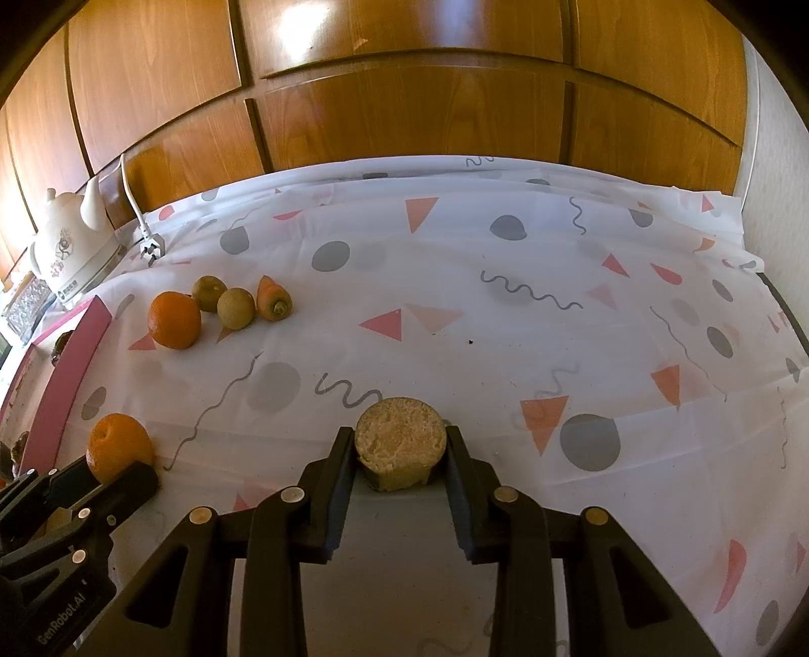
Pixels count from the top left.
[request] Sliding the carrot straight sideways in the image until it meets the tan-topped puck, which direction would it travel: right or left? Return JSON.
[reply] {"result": "right"}
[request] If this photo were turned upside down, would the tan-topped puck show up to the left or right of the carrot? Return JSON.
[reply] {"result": "left"}
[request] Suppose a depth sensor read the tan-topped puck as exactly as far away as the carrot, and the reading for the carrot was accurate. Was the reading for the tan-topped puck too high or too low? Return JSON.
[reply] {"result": "too high"}
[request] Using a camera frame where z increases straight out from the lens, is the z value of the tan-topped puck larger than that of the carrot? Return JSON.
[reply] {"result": "no"}
